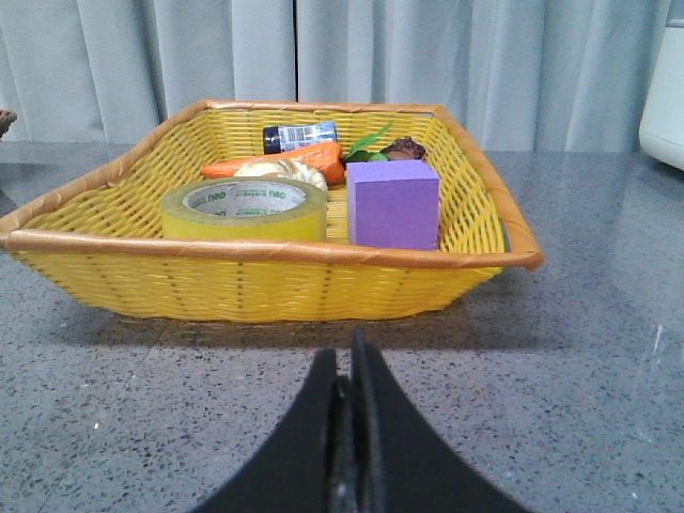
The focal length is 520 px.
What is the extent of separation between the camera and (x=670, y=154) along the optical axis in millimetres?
602

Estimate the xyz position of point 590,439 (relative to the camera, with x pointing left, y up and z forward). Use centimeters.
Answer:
(-11.0, -8.5, 23.2)

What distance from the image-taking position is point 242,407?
250mm

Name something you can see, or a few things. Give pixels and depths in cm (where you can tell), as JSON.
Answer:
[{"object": "yellow basket", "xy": [267, 283], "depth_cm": 28.9}, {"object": "orange carrot", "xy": [324, 158], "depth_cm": 52.3}, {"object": "yellow-green tape roll", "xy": [243, 212]}, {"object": "small dark bottle", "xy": [299, 135], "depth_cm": 56.4}, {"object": "purple block", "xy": [393, 204], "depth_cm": 36.4}]

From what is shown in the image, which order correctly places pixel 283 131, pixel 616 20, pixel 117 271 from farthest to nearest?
pixel 616 20
pixel 283 131
pixel 117 271

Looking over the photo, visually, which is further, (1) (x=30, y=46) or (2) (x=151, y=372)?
(1) (x=30, y=46)

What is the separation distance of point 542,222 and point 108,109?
0.605 meters

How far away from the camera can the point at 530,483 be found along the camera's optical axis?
0.209 metres

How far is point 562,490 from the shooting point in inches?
8.14

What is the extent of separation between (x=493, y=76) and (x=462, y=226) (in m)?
0.424

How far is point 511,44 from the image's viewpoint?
0.693 meters

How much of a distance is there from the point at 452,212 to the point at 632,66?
47.1cm

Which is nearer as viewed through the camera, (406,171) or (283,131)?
(406,171)

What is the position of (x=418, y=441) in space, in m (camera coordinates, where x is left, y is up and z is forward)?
(-0.011, -0.028, 0.076)

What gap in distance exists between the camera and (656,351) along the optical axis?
0.295 metres

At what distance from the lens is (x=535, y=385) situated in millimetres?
266

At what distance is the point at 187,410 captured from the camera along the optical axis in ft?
0.813
